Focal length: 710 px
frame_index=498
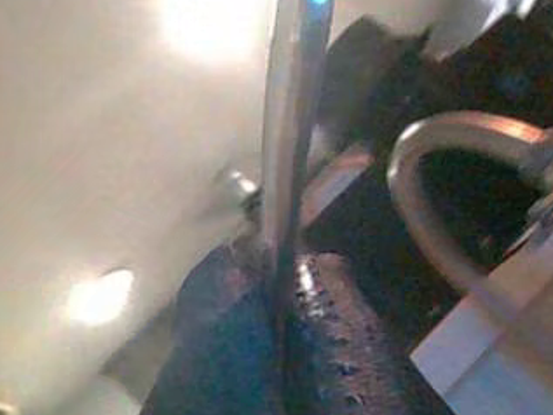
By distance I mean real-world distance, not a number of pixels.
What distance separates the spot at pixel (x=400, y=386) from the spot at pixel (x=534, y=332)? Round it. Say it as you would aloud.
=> Forty-six centimetres.
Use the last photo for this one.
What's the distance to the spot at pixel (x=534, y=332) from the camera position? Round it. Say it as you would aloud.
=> Fifty centimetres.
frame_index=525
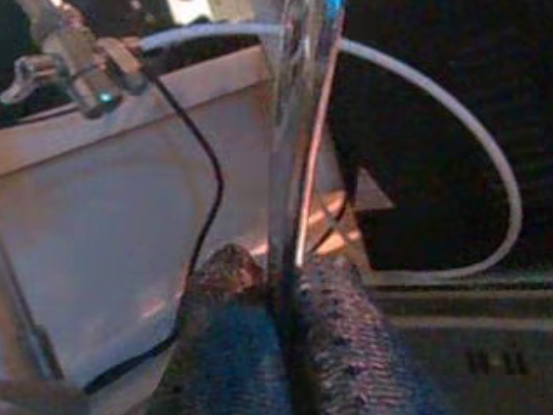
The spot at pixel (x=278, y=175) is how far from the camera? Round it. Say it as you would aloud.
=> Nine centimetres.
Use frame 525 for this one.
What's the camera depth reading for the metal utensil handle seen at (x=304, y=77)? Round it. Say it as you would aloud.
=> Eight centimetres.
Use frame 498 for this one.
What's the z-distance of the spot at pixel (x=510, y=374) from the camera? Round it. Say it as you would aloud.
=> Fifty-four centimetres.
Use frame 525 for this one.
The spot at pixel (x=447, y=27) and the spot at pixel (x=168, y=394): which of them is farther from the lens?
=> The spot at pixel (x=447, y=27).
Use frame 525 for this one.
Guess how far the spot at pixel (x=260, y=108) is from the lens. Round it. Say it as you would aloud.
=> Seventy-three centimetres.
